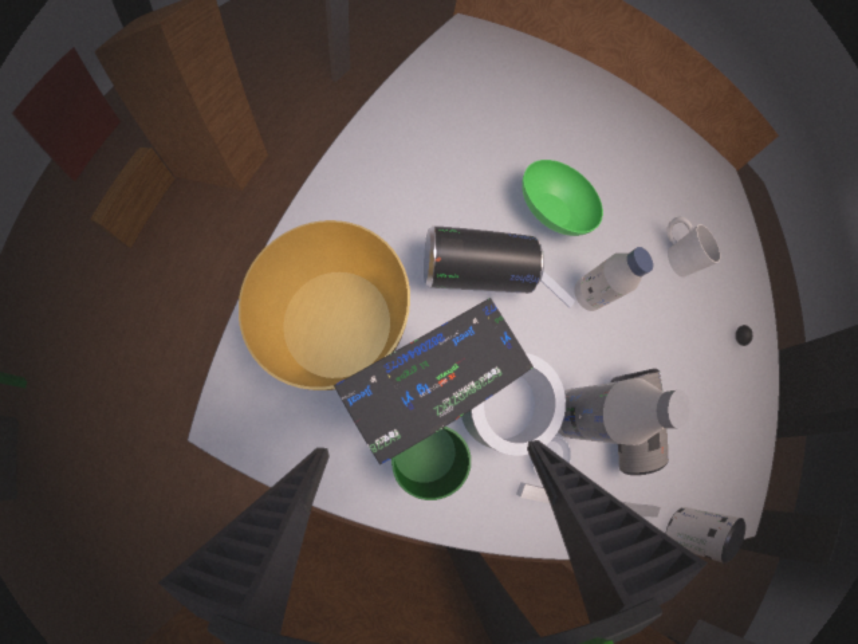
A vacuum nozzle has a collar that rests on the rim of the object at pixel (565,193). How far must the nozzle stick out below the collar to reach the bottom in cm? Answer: 4.0cm
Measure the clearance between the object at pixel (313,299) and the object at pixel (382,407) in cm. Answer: 0.7cm
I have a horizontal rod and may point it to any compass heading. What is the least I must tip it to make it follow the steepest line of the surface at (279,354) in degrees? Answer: 75°
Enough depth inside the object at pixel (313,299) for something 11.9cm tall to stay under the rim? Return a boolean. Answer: false
